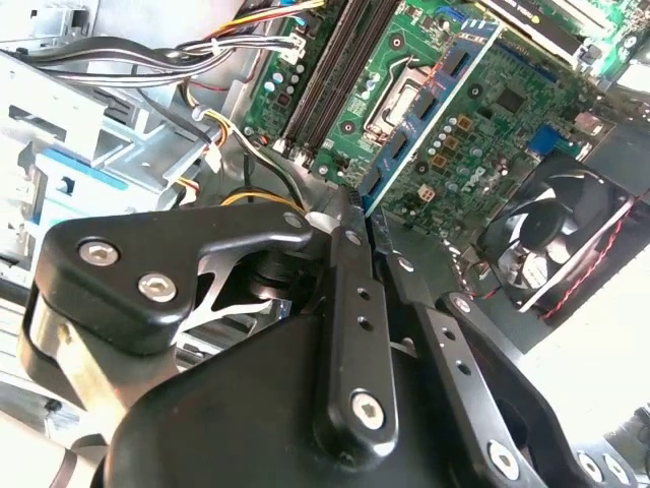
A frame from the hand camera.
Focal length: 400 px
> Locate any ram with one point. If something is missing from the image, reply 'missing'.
column 432, row 107
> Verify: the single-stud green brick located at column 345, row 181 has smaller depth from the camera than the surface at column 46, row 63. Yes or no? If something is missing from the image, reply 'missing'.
missing
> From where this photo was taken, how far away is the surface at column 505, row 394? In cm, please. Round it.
10 cm
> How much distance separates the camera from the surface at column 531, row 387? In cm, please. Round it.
10 cm
